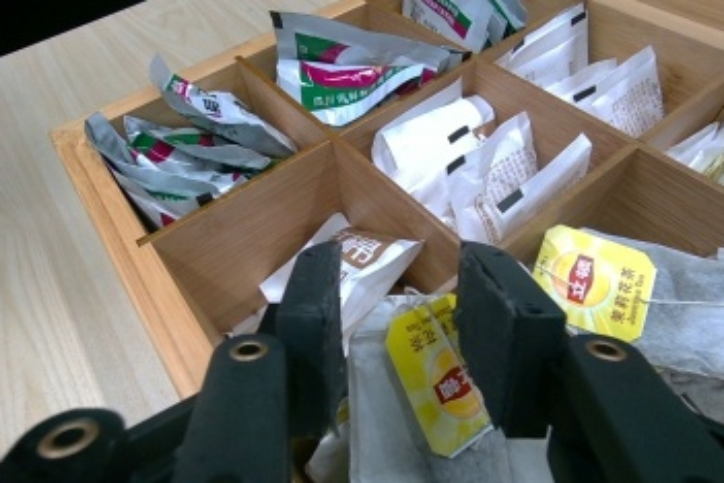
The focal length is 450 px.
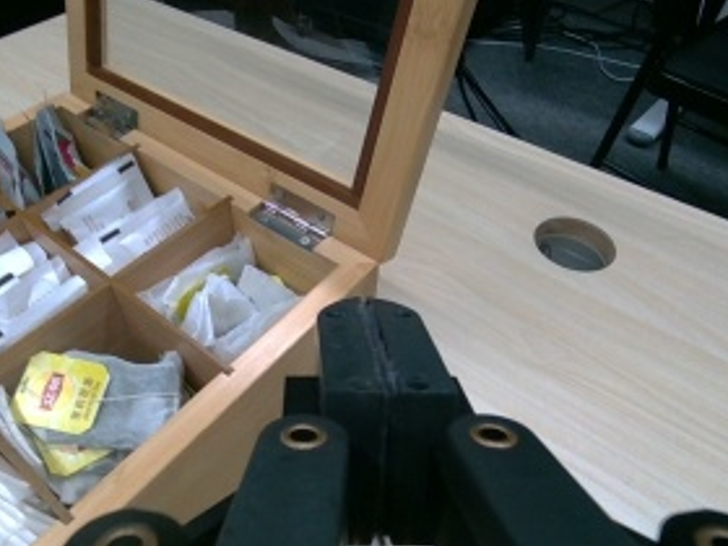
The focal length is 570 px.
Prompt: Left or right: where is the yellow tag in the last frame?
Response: left

